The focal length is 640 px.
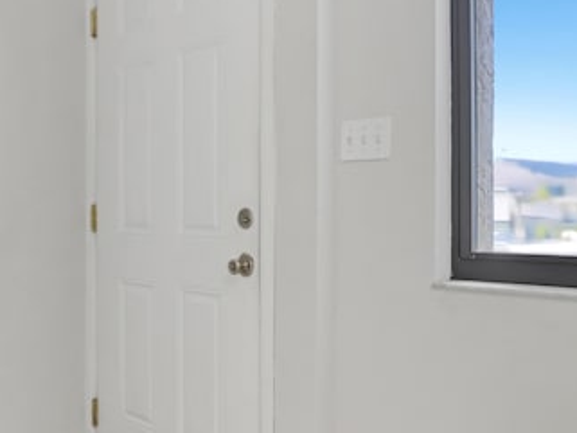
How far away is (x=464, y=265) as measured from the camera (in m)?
1.63

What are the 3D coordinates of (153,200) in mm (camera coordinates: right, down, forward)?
(-489, -60, 2285)

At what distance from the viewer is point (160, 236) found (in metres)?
2.26

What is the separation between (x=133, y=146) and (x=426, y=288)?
126 centimetres

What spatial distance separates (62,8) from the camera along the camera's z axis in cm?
247

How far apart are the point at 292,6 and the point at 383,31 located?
11.5 inches

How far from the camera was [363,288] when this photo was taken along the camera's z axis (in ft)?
5.77

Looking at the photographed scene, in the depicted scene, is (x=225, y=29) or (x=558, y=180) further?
(x=225, y=29)

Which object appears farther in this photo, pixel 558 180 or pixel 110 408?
pixel 110 408

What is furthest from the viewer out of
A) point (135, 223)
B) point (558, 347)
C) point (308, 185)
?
point (135, 223)

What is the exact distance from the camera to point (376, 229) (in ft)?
5.67

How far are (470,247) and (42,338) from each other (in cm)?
167

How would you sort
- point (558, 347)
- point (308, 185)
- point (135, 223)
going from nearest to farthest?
1. point (558, 347)
2. point (308, 185)
3. point (135, 223)

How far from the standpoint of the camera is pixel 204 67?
2.08 meters

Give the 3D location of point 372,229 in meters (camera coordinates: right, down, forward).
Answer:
(0.23, 0.03, 1.73)

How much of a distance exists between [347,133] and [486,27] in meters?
0.45

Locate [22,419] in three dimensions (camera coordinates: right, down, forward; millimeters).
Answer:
(-999, 760, 2375)

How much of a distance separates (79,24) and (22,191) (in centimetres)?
72

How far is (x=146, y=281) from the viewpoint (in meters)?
2.32

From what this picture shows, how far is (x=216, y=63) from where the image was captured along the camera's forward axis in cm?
204

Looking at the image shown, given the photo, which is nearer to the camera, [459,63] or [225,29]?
[459,63]

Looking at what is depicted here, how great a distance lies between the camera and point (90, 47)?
8.30ft

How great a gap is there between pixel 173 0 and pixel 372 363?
4.54ft
